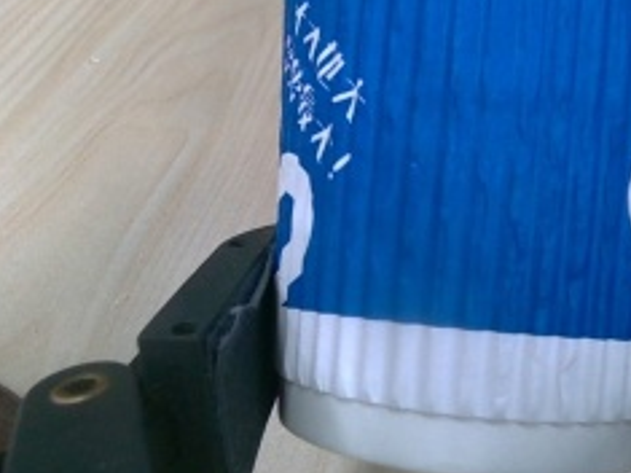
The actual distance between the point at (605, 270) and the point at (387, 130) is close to 28 mm.
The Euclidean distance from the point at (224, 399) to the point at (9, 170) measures 169 mm.
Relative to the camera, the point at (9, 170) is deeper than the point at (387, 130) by 146 mm.
